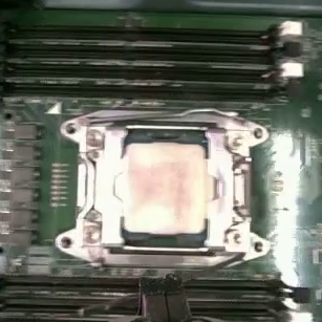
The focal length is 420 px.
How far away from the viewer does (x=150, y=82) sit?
21.0 cm

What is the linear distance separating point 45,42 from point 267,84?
0.377ft

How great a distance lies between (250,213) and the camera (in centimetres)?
20.7

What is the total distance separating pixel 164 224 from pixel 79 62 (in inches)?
3.58

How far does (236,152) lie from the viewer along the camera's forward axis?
0.21 m

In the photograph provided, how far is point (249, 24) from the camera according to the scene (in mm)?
213

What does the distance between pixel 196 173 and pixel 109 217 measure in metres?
0.05

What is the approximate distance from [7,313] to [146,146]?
10.3 cm

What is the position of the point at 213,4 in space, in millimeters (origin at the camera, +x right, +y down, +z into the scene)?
(27, -79, 208)

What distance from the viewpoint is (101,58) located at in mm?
208

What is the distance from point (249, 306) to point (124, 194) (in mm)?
80

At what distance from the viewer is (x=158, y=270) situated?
0.20m

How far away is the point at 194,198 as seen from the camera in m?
0.20

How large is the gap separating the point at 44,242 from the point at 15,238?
1.4cm

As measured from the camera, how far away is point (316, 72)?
217mm

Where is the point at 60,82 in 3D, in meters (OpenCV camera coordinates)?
(-0.051, -0.040, 0.207)

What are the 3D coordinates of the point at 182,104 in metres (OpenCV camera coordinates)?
(0.011, -0.029, 0.210)

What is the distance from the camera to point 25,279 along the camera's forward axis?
19.9cm
